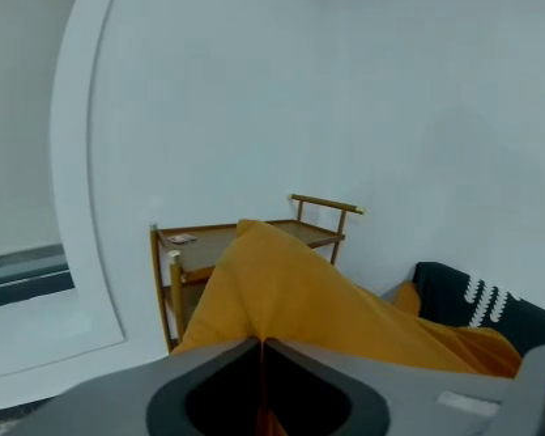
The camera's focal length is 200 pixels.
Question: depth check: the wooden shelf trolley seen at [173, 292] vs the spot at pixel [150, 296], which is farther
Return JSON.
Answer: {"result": "spot at pixel [150, 296]"}

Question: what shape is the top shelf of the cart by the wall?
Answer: It's a flat rectangle.

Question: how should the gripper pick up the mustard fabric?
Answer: Pinch a raised fold and lift slowly.

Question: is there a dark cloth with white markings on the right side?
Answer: Yes, at the right edge.

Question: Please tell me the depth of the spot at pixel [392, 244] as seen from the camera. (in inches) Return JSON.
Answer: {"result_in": 31.8}

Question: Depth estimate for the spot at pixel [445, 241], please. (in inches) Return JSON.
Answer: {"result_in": 25.7}

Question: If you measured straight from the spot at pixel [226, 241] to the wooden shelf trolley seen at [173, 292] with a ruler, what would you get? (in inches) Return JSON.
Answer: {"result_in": 9.6}

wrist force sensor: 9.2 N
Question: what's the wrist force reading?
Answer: The wrist force sensor reads 9.2 N.

